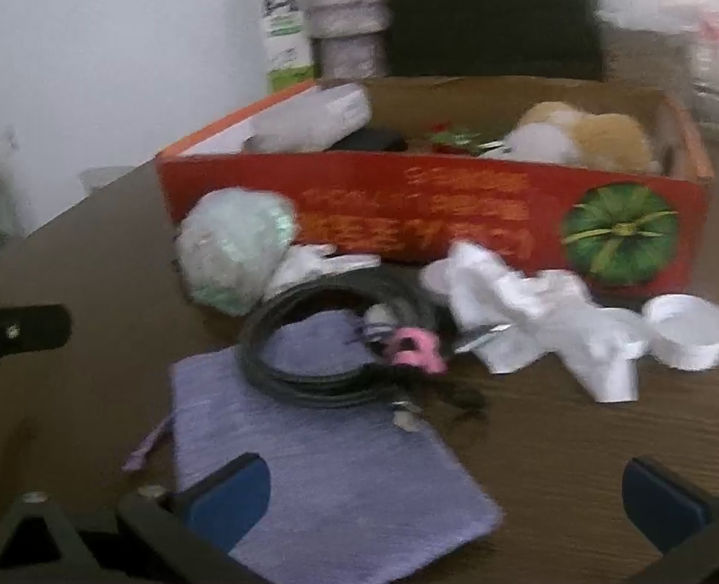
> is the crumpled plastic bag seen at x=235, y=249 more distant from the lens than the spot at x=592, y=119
No.
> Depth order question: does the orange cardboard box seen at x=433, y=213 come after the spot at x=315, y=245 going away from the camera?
No.
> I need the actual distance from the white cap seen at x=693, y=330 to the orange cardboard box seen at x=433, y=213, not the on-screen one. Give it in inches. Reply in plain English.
Straight-line distance, the white cap seen at x=693, y=330 to the orange cardboard box seen at x=433, y=213: 5.6 inches.
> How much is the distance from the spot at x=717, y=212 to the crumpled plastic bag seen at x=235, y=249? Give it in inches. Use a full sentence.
The Euclidean distance from the spot at x=717, y=212 to the crumpled plastic bag seen at x=235, y=249 measures 13.3 inches.
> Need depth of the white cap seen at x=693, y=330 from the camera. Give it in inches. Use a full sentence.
The distance between the camera and the white cap seen at x=693, y=330 comes out to 8.5 inches.
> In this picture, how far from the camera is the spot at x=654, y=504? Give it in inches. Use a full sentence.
Looking through the camera, the spot at x=654, y=504 is about 3.7 inches away.
